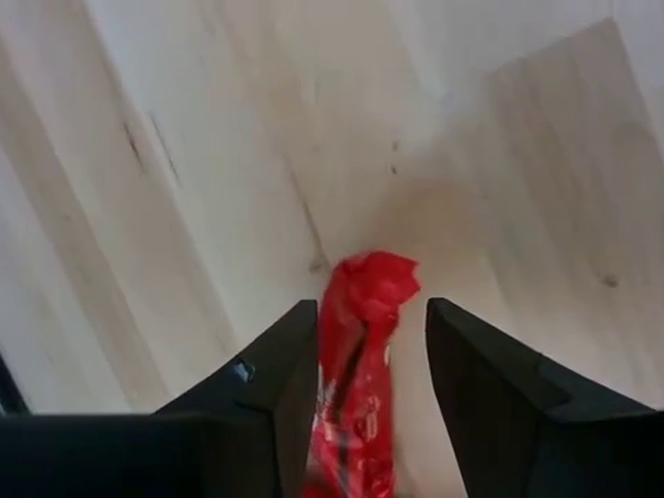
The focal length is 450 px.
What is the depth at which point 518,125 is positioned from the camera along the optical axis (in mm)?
106

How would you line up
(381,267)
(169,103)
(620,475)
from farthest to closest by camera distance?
(169,103), (381,267), (620,475)

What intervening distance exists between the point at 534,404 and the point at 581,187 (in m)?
0.06

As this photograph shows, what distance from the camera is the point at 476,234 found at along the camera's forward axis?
0.12 m

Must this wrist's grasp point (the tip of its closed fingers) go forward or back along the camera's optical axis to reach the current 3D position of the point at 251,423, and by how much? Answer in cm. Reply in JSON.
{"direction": "back", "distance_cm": 5.7}

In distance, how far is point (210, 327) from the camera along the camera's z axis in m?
0.16

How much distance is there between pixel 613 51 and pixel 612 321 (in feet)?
0.20

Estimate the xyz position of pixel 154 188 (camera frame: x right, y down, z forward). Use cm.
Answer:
(-6.1, -2.1, 15.6)

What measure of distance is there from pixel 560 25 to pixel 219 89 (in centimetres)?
9.3

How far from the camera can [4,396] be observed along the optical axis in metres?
0.22

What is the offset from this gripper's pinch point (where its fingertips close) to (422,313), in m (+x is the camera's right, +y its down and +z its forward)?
(0.013, 0.000, 0.019)

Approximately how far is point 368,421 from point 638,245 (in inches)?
3.10

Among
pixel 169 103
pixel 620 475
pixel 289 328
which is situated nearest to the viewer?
pixel 620 475

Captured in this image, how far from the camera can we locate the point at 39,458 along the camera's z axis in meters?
0.03

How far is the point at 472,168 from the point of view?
0.371 feet

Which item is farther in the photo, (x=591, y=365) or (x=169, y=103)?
(x=169, y=103)

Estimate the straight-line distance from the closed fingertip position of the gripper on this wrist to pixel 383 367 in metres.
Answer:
0.01

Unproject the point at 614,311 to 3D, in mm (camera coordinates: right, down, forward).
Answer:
(69, 15, 108)

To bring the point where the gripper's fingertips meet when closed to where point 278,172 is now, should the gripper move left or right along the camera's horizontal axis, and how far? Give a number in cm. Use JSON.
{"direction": "left", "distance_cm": 2.8}

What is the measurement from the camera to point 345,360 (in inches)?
4.43

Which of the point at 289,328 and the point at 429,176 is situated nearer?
the point at 289,328

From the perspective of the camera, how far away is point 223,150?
0.14m

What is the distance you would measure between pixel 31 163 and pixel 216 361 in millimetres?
107

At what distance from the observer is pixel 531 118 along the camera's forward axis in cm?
10.5

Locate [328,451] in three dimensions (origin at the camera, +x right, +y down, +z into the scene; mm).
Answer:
(-1, 55, 123)

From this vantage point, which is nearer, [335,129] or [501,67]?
[501,67]
